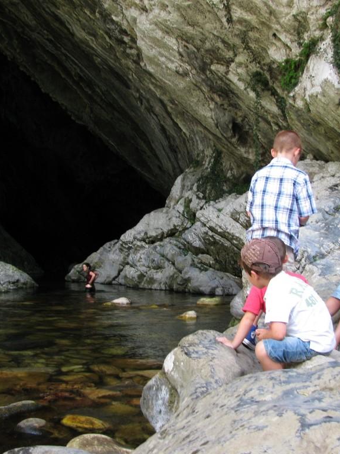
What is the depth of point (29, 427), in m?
3.83
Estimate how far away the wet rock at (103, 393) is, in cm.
467.2
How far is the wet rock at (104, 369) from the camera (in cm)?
543.0
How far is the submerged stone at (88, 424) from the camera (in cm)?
393.0
